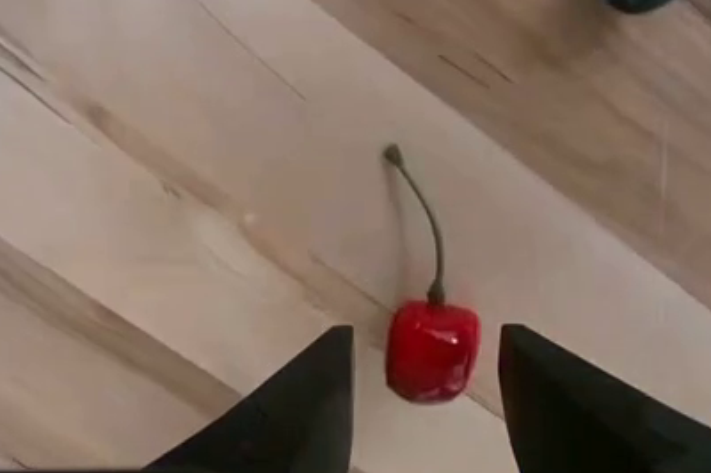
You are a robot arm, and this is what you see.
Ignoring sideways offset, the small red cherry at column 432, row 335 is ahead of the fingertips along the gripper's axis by 1.1 centimetres.
